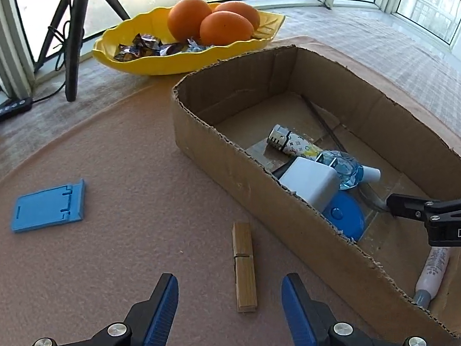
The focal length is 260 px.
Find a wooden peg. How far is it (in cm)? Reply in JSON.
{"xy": [245, 268], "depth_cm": 15.9}
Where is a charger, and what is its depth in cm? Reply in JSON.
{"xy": [309, 185], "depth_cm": 16.0}
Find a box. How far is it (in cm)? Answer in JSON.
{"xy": [235, 159], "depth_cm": 14.6}
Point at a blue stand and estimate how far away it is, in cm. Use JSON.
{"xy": [48, 207], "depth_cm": 17.9}
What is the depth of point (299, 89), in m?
0.266
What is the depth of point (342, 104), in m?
0.239
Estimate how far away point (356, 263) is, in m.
0.117
